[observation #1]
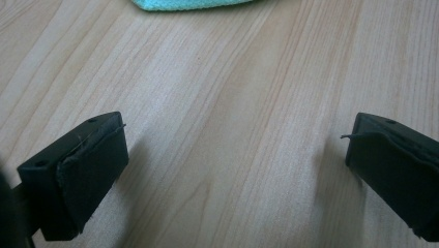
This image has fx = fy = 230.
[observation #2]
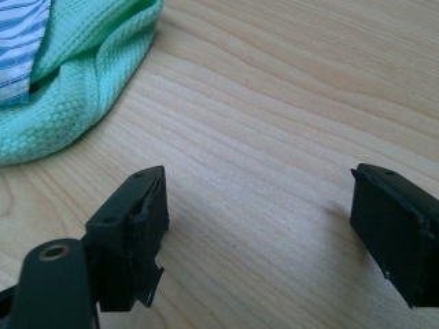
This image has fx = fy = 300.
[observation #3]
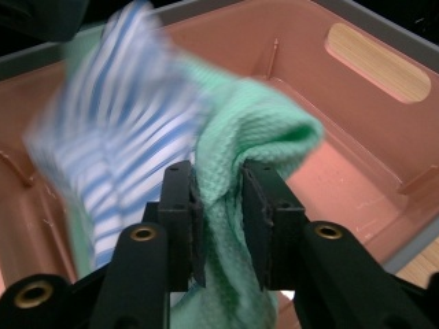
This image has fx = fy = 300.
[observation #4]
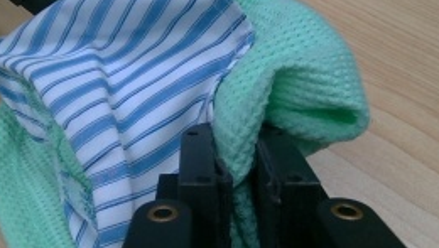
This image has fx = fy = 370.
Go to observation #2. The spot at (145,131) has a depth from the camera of 0.128 meters.
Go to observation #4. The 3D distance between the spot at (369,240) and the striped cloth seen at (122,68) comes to 0.093 meters.
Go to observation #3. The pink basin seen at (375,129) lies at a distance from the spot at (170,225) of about 0.213 meters.
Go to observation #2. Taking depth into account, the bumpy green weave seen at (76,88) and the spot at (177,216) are 0.071 meters apart.
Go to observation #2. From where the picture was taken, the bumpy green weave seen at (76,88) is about 0.128 meters away.
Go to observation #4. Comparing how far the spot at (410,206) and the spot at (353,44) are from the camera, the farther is the spot at (353,44).
